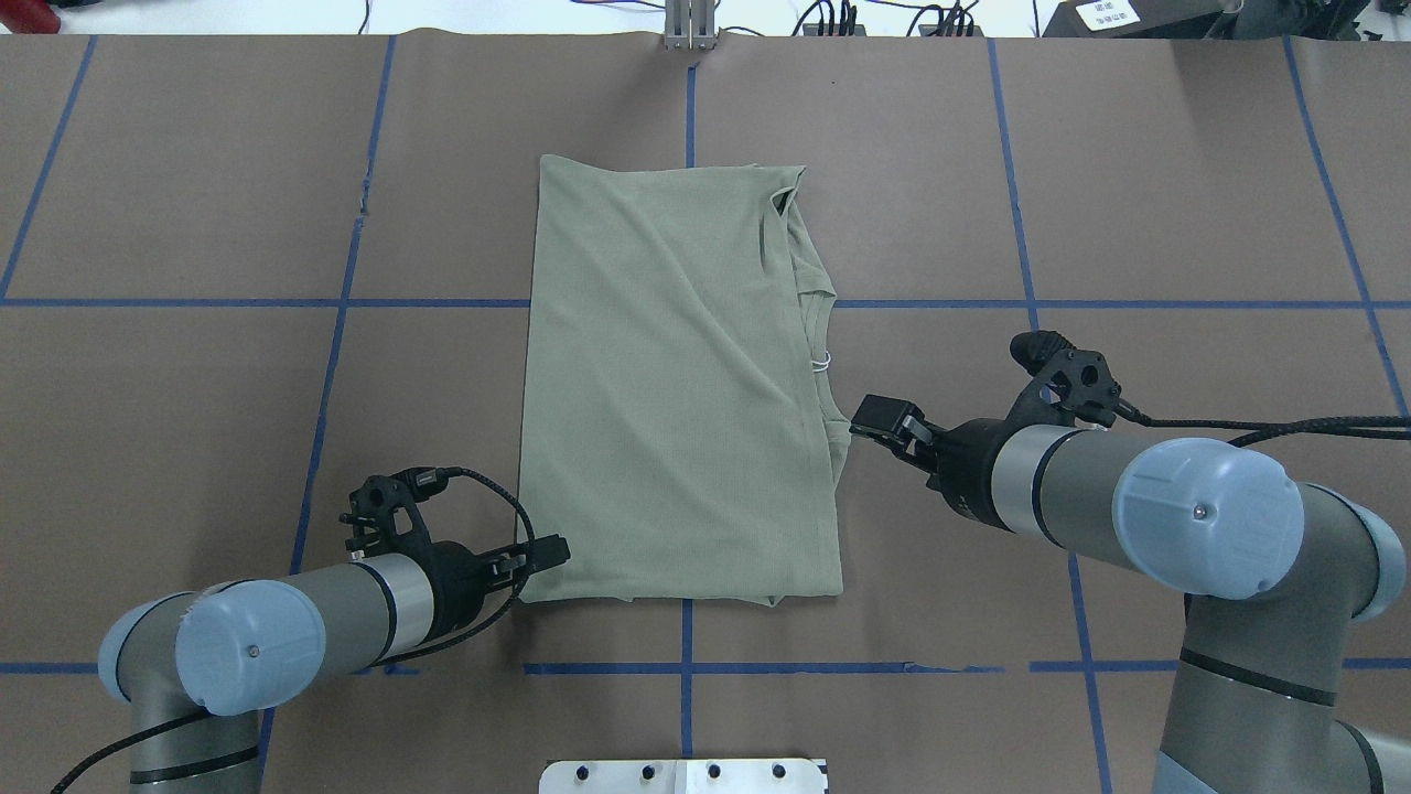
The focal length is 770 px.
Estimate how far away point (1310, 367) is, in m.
0.882
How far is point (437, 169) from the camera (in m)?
0.963
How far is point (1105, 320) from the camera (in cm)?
89.6
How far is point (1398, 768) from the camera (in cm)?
40.8
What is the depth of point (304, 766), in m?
0.721
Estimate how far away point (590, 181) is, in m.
0.928
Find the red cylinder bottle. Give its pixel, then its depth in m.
(21, 17), 1.122 m
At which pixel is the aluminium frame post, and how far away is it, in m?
(689, 24), 0.991 m
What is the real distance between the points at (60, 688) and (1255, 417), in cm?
126.0
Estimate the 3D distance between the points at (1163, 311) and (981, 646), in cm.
45.4
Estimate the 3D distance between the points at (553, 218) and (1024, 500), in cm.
64.6
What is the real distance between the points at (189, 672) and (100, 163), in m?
0.797
